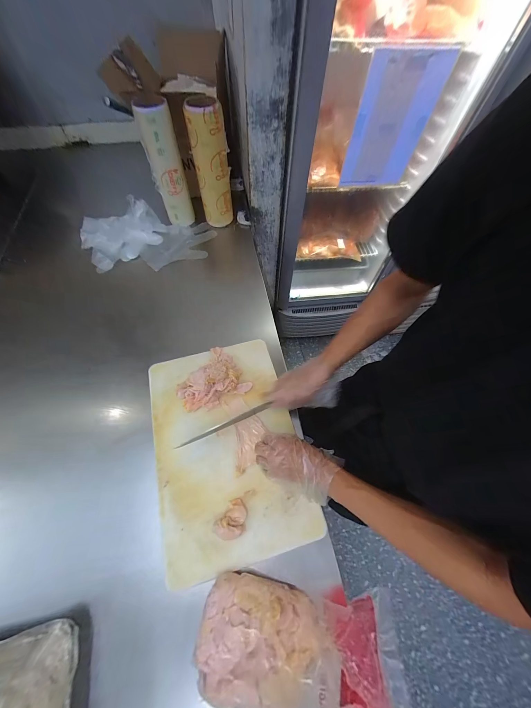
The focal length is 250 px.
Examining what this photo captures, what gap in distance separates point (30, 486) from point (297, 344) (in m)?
1.342

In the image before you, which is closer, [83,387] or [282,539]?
[282,539]

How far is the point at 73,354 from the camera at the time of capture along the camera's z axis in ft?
2.465

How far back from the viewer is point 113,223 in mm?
842

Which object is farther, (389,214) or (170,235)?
(389,214)

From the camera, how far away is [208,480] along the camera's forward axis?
1.643 feet

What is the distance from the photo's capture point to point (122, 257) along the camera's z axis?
0.807m

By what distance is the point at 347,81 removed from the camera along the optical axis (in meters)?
0.740

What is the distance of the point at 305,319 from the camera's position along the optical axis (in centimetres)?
144.0

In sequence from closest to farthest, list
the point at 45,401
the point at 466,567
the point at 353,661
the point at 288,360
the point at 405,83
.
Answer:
the point at 466,567, the point at 353,661, the point at 405,83, the point at 45,401, the point at 288,360

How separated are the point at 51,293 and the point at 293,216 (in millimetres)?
1029

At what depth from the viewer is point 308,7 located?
559 mm

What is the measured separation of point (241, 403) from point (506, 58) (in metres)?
1.025

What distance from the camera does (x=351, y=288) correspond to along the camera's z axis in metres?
1.382

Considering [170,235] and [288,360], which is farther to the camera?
[288,360]

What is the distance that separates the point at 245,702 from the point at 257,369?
528 millimetres

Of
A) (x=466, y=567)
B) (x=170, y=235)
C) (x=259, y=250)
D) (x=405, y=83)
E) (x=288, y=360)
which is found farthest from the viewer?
(x=288, y=360)

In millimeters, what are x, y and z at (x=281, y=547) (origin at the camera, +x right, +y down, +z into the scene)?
(28, 349, 447)

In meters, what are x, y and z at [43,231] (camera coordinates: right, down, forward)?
(-1.036, -0.570, 1.155)

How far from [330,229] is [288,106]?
56.4cm

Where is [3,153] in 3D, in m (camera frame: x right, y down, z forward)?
(-1.158, -0.886, 1.095)

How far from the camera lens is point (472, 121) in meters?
0.683

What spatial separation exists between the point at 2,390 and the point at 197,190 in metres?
0.915
